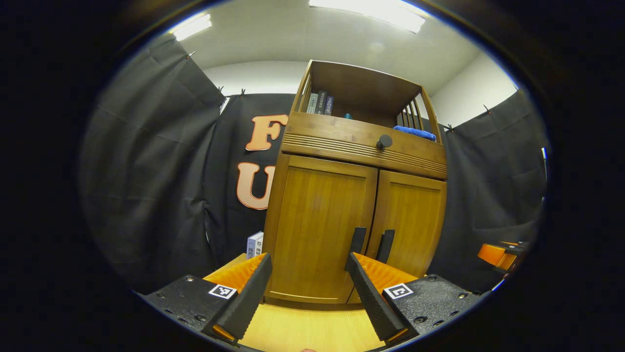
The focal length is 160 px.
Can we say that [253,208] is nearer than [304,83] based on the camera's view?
No

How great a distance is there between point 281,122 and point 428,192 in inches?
40.46

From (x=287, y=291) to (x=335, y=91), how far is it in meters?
1.070

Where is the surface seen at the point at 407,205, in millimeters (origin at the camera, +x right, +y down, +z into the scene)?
(283, 90, 390)

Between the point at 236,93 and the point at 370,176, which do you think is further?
the point at 236,93

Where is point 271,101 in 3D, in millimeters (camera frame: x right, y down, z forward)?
(-329, -710, 1119)

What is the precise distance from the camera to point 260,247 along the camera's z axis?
22.75 inches

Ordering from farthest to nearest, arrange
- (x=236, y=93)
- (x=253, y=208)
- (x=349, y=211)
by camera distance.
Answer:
(x=236, y=93) > (x=253, y=208) > (x=349, y=211)

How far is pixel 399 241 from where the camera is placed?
0.375 meters

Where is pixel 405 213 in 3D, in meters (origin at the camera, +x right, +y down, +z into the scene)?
(0.273, 0.118, 0.386)

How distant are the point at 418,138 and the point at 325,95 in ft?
1.637

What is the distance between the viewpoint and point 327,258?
14.94 inches

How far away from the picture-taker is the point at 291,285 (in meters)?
0.370

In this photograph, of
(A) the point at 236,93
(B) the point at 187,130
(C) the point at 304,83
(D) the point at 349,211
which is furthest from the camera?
(A) the point at 236,93

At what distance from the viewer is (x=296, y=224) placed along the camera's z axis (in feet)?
1.279

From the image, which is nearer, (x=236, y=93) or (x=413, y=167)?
(x=413, y=167)

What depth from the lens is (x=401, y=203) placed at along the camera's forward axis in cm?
39.0

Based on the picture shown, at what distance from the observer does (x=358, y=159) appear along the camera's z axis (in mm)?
419

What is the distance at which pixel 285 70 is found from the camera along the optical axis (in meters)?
1.457

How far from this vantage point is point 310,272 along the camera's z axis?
0.375 m

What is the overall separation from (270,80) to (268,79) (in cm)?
3.0

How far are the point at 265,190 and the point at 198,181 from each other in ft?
1.535

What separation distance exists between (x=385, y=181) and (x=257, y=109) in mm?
1139
